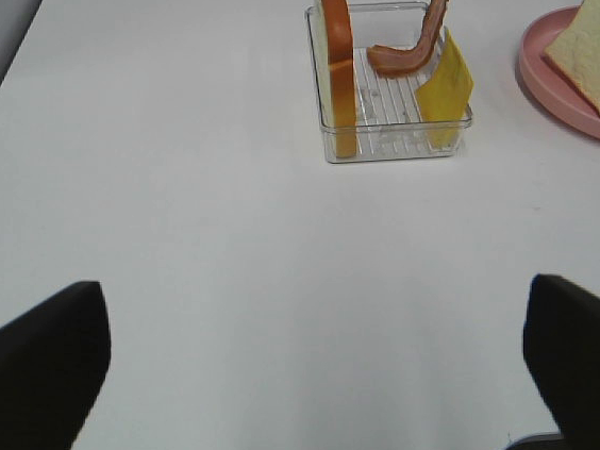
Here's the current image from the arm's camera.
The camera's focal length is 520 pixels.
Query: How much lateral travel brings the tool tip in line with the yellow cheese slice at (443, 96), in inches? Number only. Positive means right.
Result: 4.9
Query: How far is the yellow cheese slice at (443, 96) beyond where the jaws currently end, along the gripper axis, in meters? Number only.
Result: 0.390
